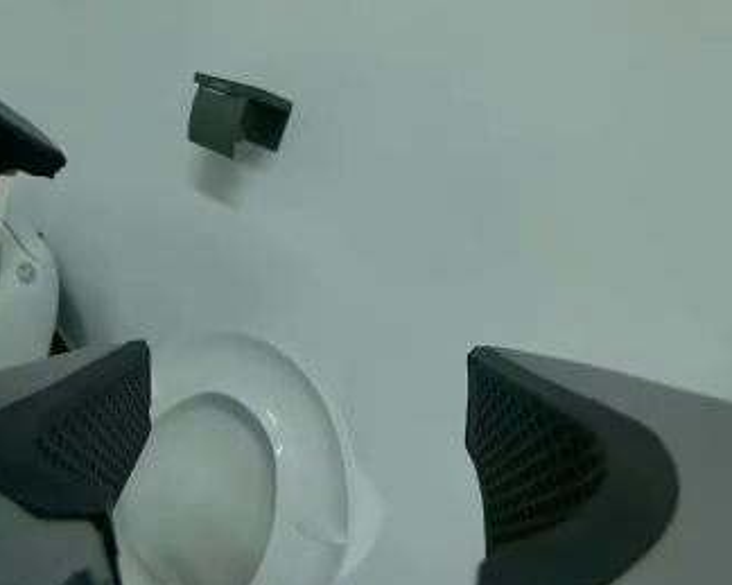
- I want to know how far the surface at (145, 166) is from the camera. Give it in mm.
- 686 mm
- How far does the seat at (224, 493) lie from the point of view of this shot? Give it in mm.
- 373 mm
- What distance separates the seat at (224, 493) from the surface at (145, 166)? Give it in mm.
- 733 mm
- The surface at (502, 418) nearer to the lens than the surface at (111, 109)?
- Yes
